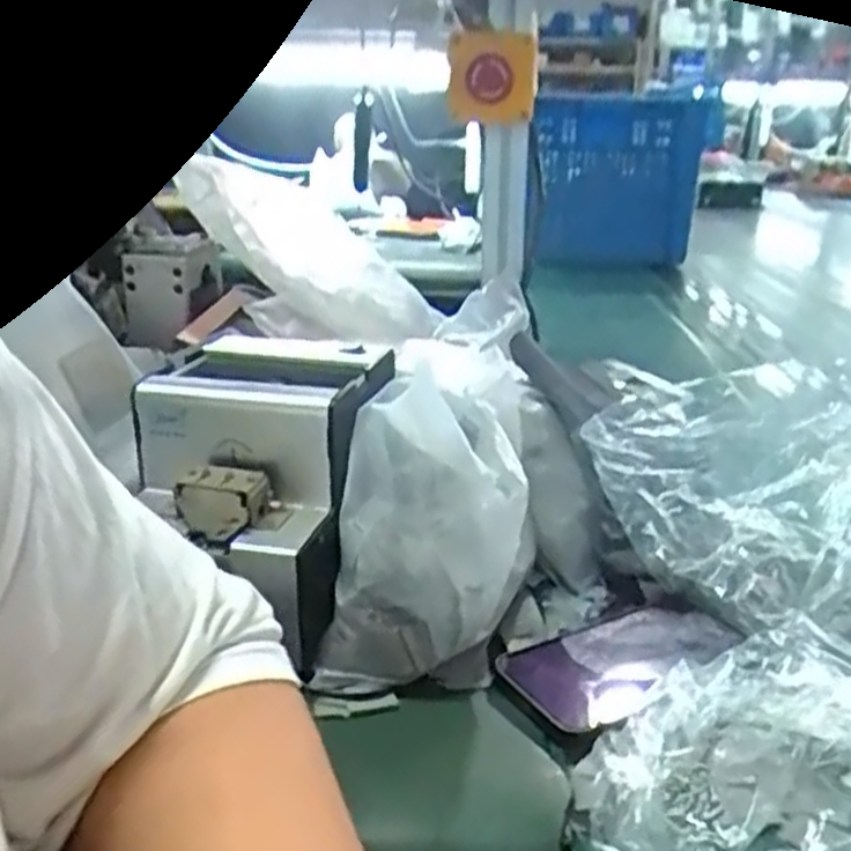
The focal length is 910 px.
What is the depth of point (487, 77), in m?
0.713
